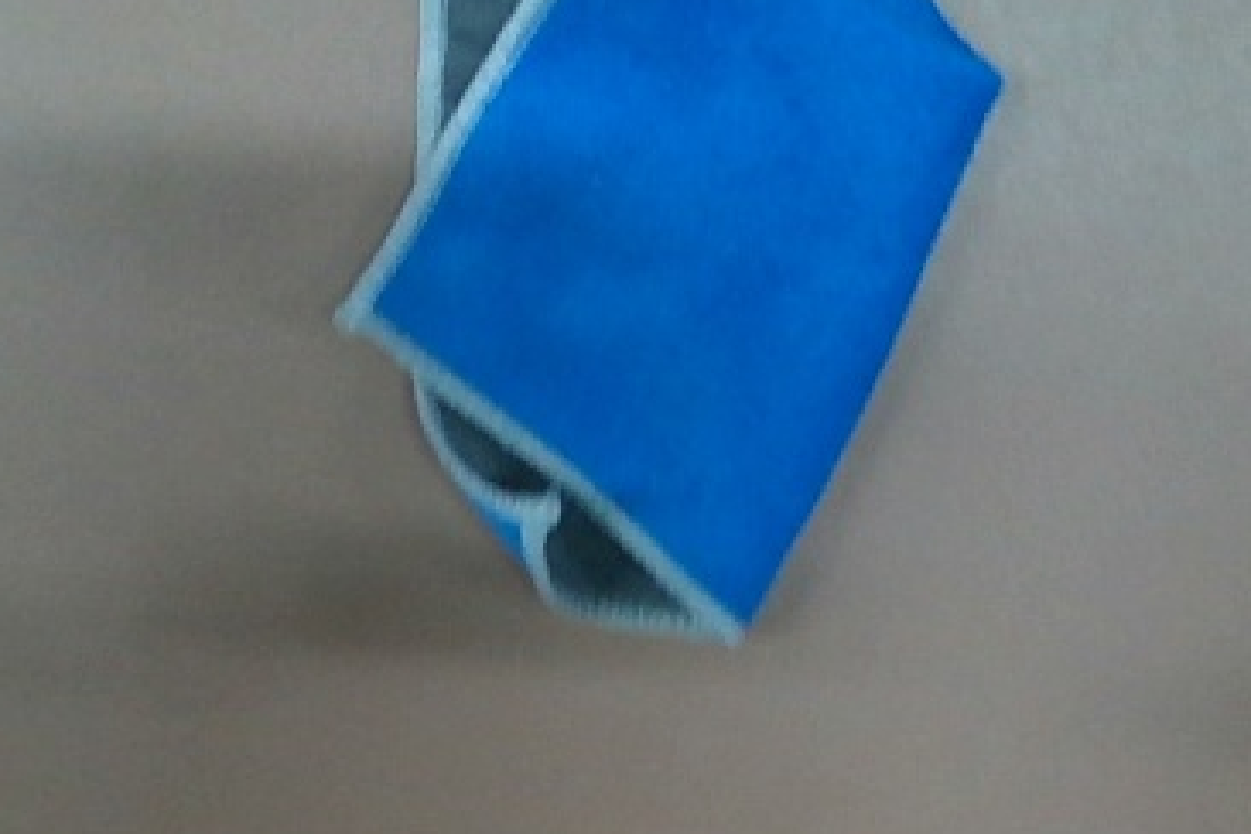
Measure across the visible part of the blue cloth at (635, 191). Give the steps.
Actual size ~ 12.4 cm
Edge pixels: (422, 155), (931, 242)
Size in the image = sqrt((931 - 422)**2 + (242 - 155)**2) = 516 px
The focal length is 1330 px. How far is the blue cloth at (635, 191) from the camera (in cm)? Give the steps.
Depth = focal length * actual size / size in the image = 1330 * 12.4 / 516 = 32.0 cm
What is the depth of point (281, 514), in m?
0.360
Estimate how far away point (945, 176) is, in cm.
30.6
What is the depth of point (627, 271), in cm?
32.4
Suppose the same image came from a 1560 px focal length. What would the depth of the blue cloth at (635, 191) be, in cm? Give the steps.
Depth = focal length * actual size / size in the image = 1560 * 12.4 / 516 = 37.5 cm
